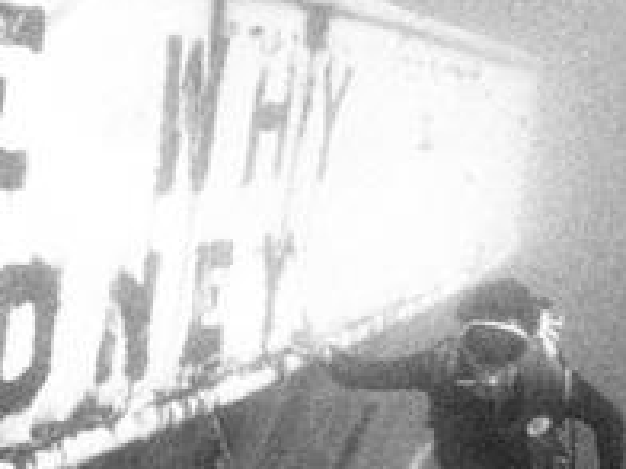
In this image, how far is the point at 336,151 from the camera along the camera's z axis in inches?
121

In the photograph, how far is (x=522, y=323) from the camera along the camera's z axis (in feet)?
12.1

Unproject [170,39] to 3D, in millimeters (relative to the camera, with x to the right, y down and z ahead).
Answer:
(-254, -346, 2091)

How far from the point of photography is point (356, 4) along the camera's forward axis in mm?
3024

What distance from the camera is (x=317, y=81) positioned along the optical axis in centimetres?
284

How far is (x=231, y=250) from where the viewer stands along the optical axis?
250 cm

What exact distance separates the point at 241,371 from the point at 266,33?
749 millimetres

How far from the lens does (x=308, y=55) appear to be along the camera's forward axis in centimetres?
275

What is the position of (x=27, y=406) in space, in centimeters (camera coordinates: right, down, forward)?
(-45, 27, 184)

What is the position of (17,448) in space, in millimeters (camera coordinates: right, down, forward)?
(-466, 337, 1832)

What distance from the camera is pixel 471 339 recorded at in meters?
3.46

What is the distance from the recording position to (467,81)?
4681 mm

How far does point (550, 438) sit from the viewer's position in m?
3.59
